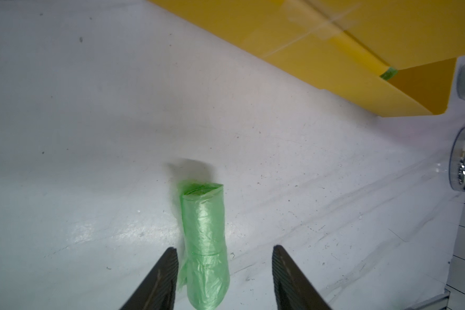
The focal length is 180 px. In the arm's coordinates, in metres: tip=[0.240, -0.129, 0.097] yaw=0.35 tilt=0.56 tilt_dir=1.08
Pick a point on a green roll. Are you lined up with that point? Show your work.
Green roll: at (204, 273)
Where the gripper would land: (192, 212)
Offset right in the image ≈ 0.009 m
Offset up in the image ≈ -0.052 m
Image right, in the arm's axes = (cos(yaw), sin(yaw)) = (cos(0.35), sin(0.35)) = (0.939, 0.343)
Image up, in the arm's axes = (-sin(yaw), cos(yaw)) = (-0.343, 0.939)
Move = offset right × image right + offset up × image up = 0.009 × (0.939, 0.343) + (-0.052) × (-0.343, 0.939) = (0.026, -0.046) m
New position = tip + move = (0.240, -0.129) + (0.026, -0.046) = (0.266, -0.175) m
Length of the move = √(0.026² + (-0.046)²) = 0.053 m
Lined up (within 0.02 m)? 0.053 ≥ 0.02, so no
